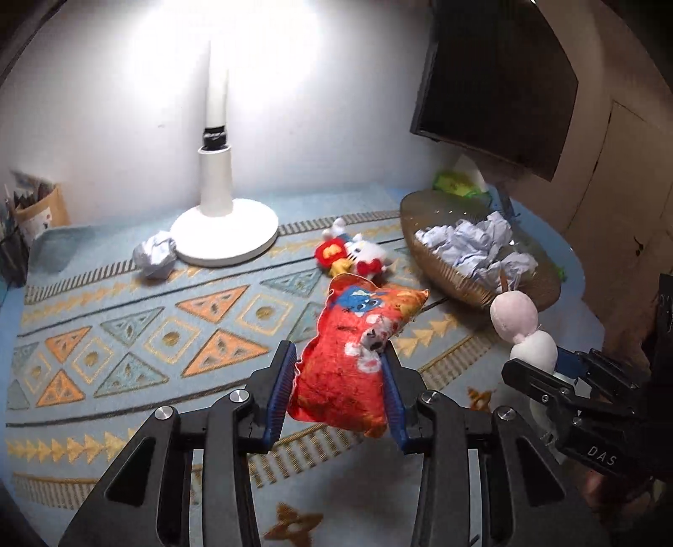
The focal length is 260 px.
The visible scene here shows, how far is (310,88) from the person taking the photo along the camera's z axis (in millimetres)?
334

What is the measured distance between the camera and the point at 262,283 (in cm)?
28.1

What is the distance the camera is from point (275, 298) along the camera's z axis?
26.8 cm

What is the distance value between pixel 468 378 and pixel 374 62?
0.505 meters

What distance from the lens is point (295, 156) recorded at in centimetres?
41.0

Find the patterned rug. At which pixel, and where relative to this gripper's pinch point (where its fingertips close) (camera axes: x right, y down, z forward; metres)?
(126, 337), offset (-0.207, 0.022, 0.063)

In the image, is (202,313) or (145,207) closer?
(202,313)

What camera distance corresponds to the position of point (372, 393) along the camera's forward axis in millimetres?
89

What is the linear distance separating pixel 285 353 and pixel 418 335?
0.192 meters

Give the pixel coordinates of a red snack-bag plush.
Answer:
(351, 349)

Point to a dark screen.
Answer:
(496, 80)

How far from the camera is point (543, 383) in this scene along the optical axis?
4.63 inches

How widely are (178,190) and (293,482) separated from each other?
0.415 meters

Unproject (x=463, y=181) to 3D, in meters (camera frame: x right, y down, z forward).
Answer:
(0.330, -0.251, 0.562)

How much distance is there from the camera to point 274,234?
327 millimetres

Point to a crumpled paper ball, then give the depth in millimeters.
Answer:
(156, 257), 232 millimeters

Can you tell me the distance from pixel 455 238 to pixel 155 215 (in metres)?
0.449

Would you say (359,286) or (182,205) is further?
(182,205)

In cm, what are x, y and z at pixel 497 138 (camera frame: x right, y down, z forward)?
(39.0, -33.8, 45.4)

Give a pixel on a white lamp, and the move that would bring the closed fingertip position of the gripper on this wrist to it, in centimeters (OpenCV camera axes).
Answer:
(223, 236), offset (-14.0, -9.2, 17.6)

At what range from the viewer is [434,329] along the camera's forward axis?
0.879 ft

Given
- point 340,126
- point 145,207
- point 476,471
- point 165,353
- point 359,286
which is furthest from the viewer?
point 340,126
